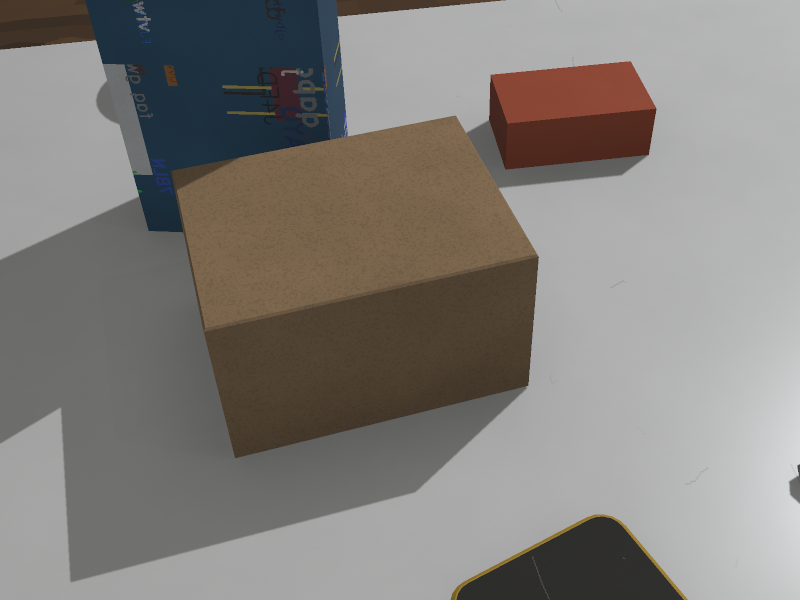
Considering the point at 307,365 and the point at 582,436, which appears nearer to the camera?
the point at 307,365

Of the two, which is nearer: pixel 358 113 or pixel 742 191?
pixel 742 191

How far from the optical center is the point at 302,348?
345 millimetres

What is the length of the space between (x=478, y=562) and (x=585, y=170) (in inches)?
8.92

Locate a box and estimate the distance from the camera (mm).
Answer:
(356, 281), 341 mm

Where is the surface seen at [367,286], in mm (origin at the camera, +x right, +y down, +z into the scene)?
(-11, -5, 339)

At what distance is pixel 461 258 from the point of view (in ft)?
1.139

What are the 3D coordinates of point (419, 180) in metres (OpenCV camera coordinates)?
(0.007, -0.045, 0.380)

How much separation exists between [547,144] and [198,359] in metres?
0.200

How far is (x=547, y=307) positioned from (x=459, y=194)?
0.080m

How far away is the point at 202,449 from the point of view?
37.9cm

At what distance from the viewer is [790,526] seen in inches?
13.63

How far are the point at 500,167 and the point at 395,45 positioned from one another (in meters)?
0.132

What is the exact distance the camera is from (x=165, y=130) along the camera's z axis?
0.430m

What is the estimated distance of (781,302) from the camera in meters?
0.424

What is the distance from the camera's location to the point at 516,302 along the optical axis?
14.18 inches

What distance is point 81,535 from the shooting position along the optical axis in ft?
1.162
